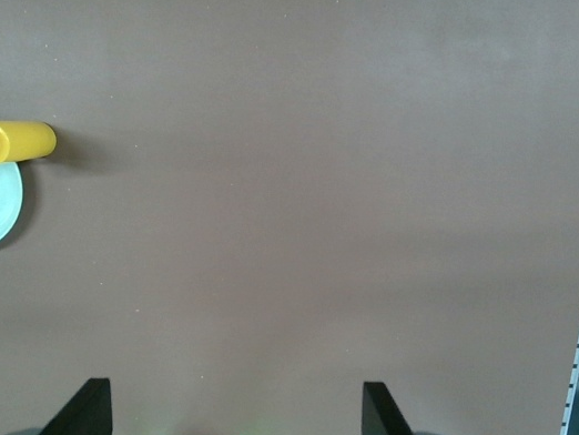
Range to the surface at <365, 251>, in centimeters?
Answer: Maybe 66.8 cm.
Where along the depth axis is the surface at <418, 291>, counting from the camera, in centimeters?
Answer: The depth is 69.2 cm.
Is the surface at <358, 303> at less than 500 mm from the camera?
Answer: no
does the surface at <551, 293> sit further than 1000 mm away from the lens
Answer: no
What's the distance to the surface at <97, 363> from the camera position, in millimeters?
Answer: Close to 657 mm.
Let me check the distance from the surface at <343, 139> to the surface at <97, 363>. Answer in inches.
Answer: Straight line: 20.3 in.
